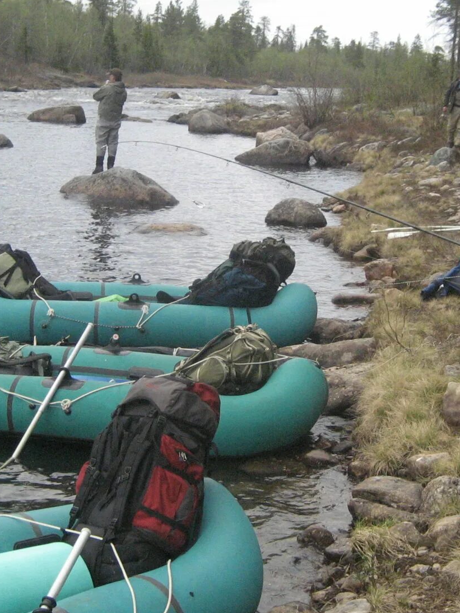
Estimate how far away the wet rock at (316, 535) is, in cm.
511.3
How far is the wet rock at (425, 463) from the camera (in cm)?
533.2
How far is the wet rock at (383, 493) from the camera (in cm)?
519.1
